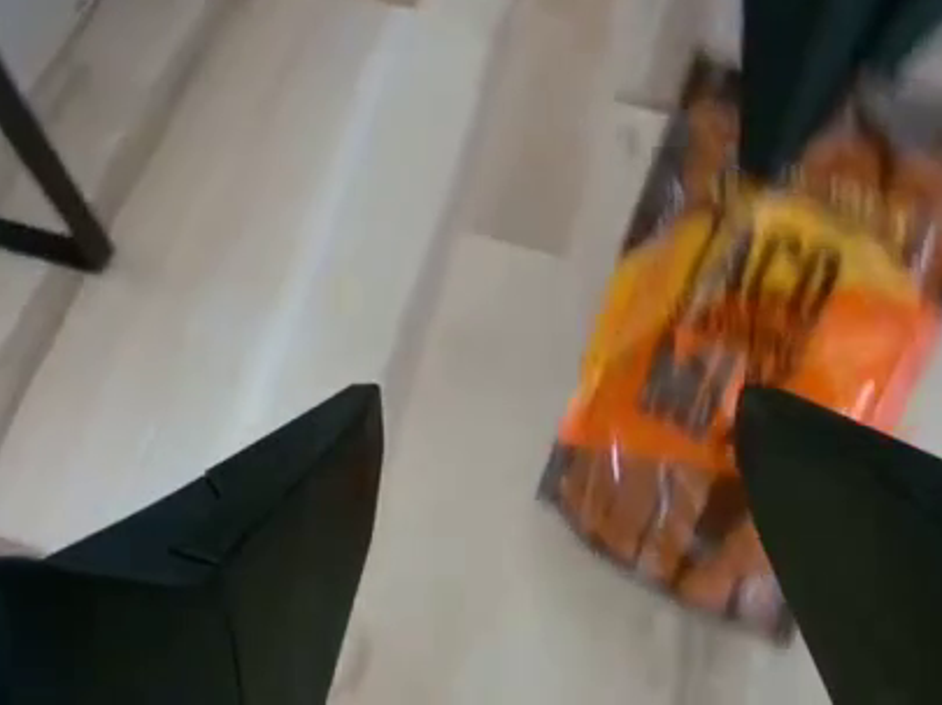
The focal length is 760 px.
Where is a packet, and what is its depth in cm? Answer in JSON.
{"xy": [787, 278], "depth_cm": 17.1}
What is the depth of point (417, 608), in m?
0.22
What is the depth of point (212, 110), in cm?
29.7
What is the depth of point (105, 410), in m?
0.24
